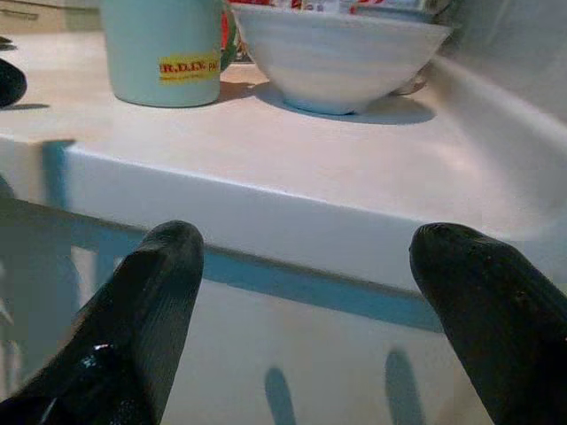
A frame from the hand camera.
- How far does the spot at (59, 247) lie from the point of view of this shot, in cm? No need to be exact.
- 23 cm
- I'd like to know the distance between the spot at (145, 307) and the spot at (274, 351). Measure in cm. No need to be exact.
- 18 cm
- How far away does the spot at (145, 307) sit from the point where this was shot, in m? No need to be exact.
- 0.06 m
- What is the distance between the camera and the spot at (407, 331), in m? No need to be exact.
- 0.19 m
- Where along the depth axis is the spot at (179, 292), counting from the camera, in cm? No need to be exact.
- 8 cm
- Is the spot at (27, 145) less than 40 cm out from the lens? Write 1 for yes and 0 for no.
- 1
